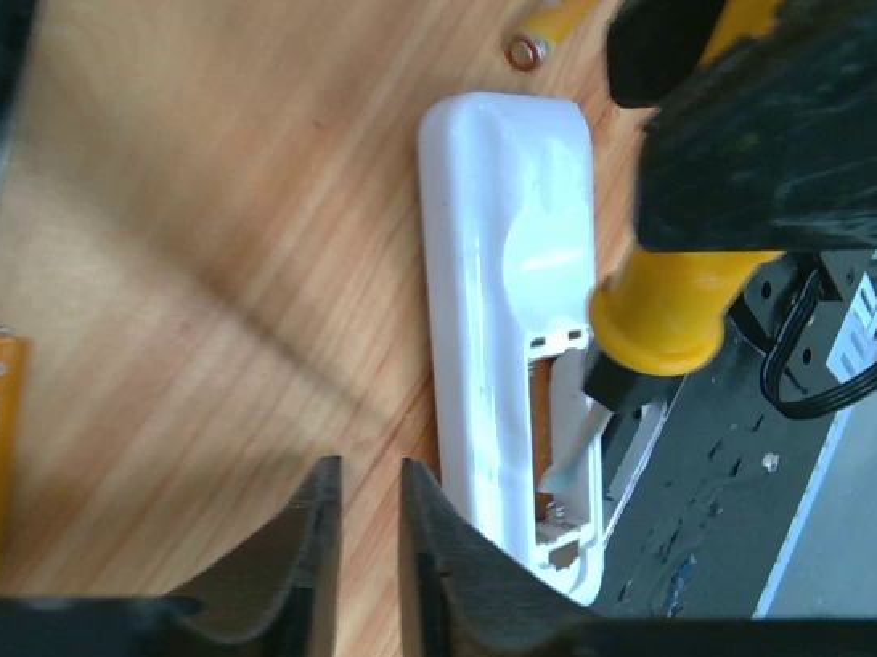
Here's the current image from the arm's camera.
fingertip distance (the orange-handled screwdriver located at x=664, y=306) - 7.9 cm
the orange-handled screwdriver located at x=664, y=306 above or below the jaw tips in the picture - above
